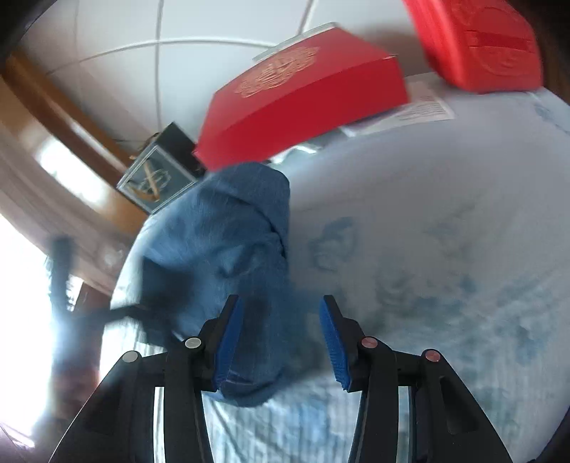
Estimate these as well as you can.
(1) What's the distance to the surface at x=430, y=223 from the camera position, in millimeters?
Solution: 191
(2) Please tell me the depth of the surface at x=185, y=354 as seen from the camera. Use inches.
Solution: 2.7
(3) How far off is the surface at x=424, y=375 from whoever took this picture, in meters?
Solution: 0.054
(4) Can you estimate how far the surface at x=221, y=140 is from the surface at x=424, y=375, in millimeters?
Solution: 445
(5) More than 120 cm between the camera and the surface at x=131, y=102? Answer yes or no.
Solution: no
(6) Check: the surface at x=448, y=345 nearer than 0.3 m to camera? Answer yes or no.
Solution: yes
